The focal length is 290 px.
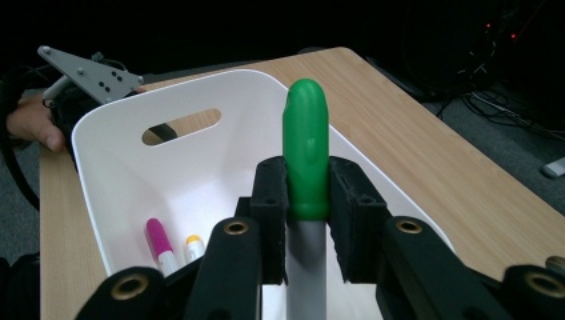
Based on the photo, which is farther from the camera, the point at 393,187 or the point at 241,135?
the point at 241,135

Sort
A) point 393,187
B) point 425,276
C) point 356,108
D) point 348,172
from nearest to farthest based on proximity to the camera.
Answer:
point 425,276 < point 348,172 < point 393,187 < point 356,108

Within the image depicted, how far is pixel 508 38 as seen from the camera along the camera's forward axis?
1.66 m

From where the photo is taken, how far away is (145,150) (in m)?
0.28

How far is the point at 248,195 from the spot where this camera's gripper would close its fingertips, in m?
0.26

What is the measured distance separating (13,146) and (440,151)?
596 millimetres

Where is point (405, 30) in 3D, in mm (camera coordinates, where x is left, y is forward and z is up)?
(-651, 1516, 684)

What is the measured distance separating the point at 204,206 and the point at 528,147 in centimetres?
184.0

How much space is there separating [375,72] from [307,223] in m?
0.57

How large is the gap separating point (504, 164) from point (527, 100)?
648mm

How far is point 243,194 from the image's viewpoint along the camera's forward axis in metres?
0.36

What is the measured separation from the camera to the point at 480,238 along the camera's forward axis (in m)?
0.36

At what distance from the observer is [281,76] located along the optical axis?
0.56m

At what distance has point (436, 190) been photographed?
0.40 m

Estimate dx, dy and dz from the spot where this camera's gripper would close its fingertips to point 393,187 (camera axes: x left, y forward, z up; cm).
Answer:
(-7.2, 9.7, -1.3)

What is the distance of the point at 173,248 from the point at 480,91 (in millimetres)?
2129

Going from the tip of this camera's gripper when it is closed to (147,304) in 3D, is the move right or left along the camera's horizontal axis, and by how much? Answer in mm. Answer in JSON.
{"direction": "left", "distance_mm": 33}

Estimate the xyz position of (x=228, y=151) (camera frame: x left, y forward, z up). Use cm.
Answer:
(6.5, 35.3, 1.0)

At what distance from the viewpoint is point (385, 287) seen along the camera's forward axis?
7.1cm

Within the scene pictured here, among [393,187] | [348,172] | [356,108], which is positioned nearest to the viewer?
[348,172]

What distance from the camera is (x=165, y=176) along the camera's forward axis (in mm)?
323

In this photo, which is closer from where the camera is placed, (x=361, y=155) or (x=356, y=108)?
(x=361, y=155)

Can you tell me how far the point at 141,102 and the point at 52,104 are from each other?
0.13 metres

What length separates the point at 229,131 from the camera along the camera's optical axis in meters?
0.33

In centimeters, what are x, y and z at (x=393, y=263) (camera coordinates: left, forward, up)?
(-2.5, 6.4, -2.3)

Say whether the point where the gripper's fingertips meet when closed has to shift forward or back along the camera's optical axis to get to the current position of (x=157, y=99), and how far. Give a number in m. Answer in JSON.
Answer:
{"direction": "forward", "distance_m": 0.146}

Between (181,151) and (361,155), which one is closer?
(361,155)
